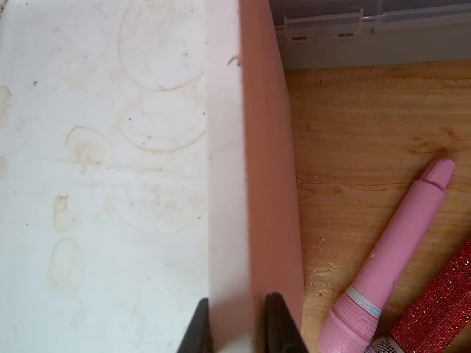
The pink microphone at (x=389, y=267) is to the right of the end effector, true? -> yes
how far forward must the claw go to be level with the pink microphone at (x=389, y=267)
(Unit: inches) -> ~6 inches
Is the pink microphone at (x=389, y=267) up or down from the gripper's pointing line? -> down
